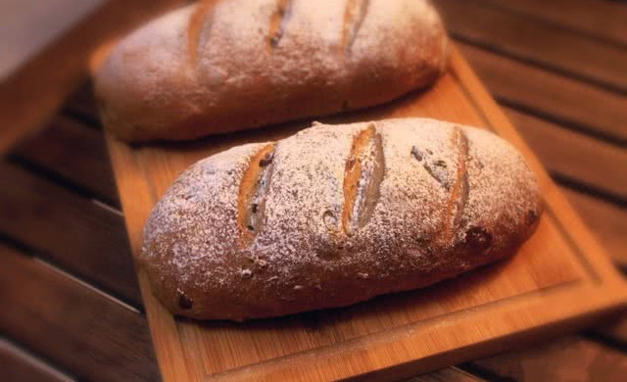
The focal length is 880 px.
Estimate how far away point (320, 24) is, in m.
0.598
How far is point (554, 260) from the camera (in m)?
0.538
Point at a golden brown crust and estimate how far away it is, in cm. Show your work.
Pixel: (313, 218)
Edges: (140, 257), (534, 180)
Span in pixels = √((534 − 140)² + (257 − 180)²) = 401 px
Real span ≈ 23.0 cm
Depth = focal length × real span / span in pixels = 880 × 23.0 / 401 = 50.5 cm
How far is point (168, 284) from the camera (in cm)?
50.6
